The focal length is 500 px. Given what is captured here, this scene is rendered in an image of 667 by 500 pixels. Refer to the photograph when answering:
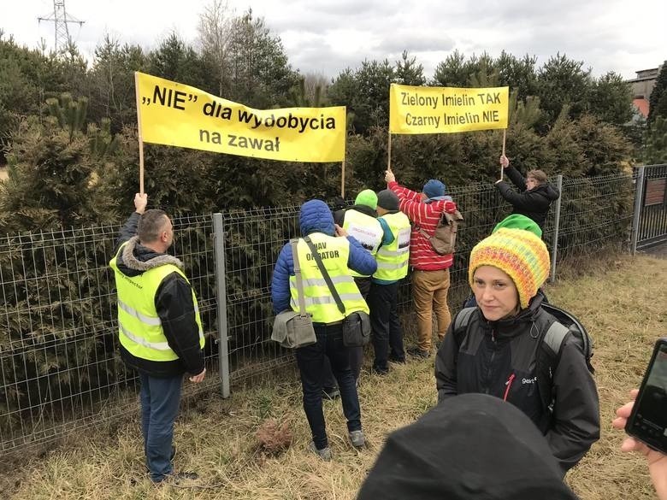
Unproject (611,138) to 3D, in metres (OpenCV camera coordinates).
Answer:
(5.26, -2.11, 9.40)

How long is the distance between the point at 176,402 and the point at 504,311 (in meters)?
2.44

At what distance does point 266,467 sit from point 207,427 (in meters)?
0.83

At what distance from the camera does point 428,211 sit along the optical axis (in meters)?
5.43

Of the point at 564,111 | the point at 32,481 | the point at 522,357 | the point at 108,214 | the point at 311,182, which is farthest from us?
the point at 564,111

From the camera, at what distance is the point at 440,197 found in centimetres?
553

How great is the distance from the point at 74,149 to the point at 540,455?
162 inches

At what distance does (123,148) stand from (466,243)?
4.59 metres

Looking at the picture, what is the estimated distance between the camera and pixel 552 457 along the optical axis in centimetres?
74

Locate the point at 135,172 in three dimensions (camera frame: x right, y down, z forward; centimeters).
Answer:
(-172, -68, 434)

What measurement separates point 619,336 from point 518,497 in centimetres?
633

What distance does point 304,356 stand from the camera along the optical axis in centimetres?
363

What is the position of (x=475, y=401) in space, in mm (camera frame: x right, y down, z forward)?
(233, 248, 815)

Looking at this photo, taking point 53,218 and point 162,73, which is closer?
point 53,218

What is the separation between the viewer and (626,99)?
71.4ft

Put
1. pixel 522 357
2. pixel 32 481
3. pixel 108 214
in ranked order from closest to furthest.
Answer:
pixel 522 357 < pixel 32 481 < pixel 108 214

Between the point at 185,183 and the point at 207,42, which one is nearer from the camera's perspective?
the point at 185,183

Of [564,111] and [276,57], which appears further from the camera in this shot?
[276,57]

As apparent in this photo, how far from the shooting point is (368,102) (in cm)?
1906

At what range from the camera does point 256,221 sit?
473 cm

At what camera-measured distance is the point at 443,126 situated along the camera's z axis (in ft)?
20.0

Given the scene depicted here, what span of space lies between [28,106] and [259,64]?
11.4 metres

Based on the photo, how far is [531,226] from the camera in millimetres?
4137
